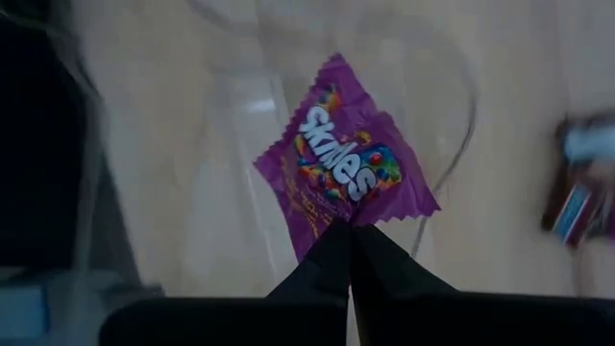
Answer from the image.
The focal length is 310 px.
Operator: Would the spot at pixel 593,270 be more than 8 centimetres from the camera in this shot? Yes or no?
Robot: Yes
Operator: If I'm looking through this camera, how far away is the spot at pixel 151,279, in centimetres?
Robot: 26.2 centimetres
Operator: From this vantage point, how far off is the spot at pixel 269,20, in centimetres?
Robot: 21.6 centimetres
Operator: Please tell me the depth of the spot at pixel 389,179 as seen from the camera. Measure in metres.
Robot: 0.109 metres
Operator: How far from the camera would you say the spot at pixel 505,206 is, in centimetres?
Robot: 20.4 centimetres
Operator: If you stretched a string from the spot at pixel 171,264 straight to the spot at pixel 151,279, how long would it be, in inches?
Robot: 1.0 inches
